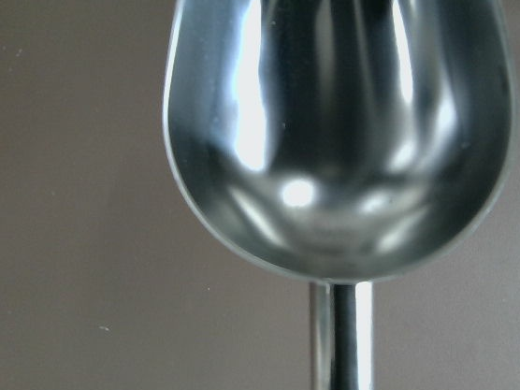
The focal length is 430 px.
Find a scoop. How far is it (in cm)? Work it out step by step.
Position in the image: (339, 116)
Edge pixels: (193, 209), (488, 209)
Size in the image = 488 - 193 = 295 px
Real size ≈ 11.6 cm
Distance = focal length × real size / size in the image = 430 × 11.6 / 295 = 16.9 cm
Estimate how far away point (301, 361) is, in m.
0.290
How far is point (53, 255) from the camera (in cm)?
27.2
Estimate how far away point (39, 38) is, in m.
0.266
